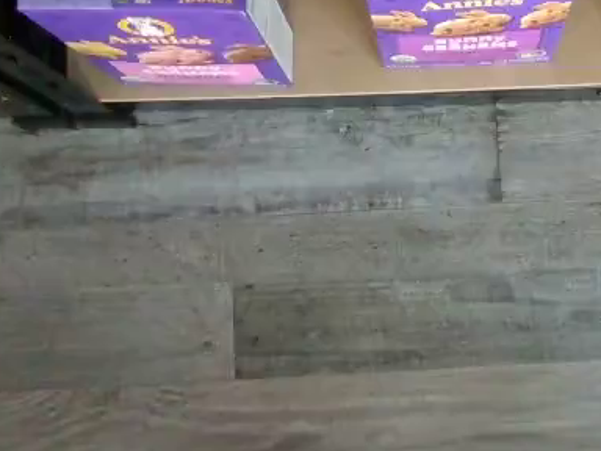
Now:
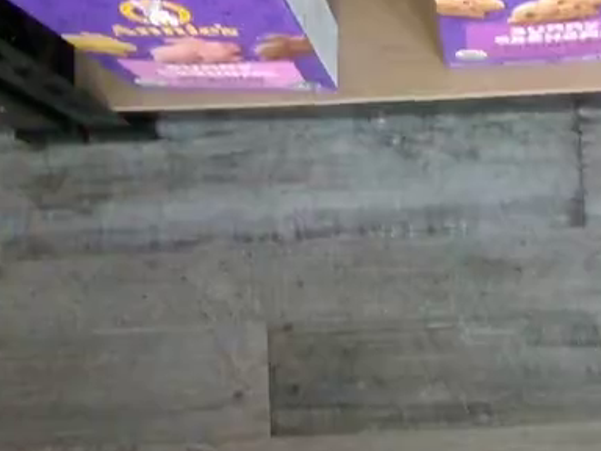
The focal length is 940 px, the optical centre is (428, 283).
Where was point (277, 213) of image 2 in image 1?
[240, 189]
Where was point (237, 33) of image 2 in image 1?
[210, 43]
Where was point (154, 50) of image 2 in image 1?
[140, 55]
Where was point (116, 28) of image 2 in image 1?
[112, 38]
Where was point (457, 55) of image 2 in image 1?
[392, 59]
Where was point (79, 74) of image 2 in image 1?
[70, 70]
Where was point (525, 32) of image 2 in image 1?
[446, 42]
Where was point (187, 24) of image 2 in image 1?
[170, 36]
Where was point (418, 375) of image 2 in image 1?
[361, 326]
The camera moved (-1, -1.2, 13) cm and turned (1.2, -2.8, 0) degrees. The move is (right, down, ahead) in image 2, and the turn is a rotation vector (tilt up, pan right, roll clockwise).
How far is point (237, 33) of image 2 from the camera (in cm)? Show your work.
In image 1: (210, 43)
Lens distortion: small
Without the rotation = (210, 43) rotated by (-1.2, 2.8, 0) degrees = (259, 66)
Disparity in y = 66 − 33 = 33 px
Pixels from centre = 66 − 283 = -217 px
Depth = (focal length × move down − pixels from centre × move ahead) ÷ disparity = (940 × (-1.2) − (-217) × 13) ÷ 33 = (-1128 − (-2821)) ÷ 33 = 1693 ÷ 33 = 51.3 cm
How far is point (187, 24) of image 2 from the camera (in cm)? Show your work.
In image 1: (170, 36)
Lens distortion: small
Without the rotation = (170, 36) rotated by (-1.2, 2.8, 0) degrees = (220, 60)
Disparity in y = 60 − 24 = 36 px
Pixels from centre = 60 − 283 = -223 px
Depth = (focal length × move down − pixels from centre × move ahead) ÷ disparity = (940 × (-1.2) − (-223) × 13) ÷ 36 = (-1128 − (-2899)) ÷ 36 = 1771 ÷ 36 = 49.2 cm
